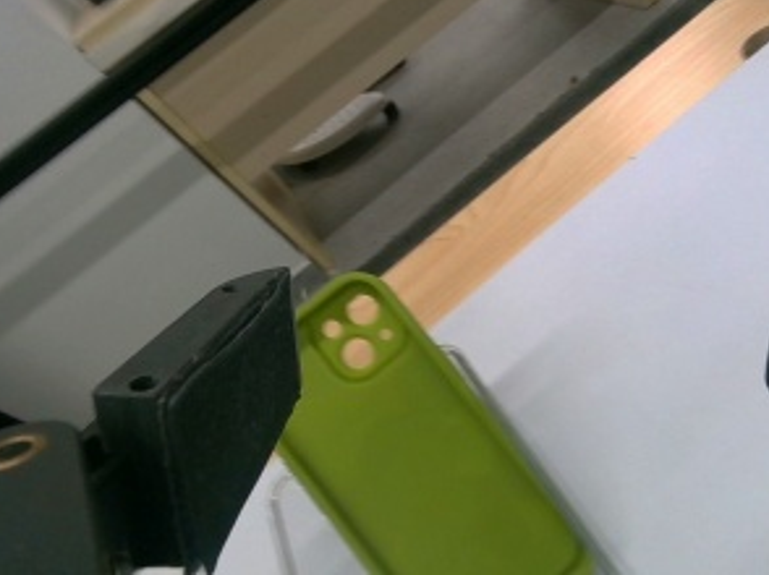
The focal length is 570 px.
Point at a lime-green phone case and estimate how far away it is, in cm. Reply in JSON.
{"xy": [396, 448], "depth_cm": 22.9}
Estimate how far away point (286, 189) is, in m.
1.854
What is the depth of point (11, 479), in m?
0.054
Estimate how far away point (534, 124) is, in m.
1.517
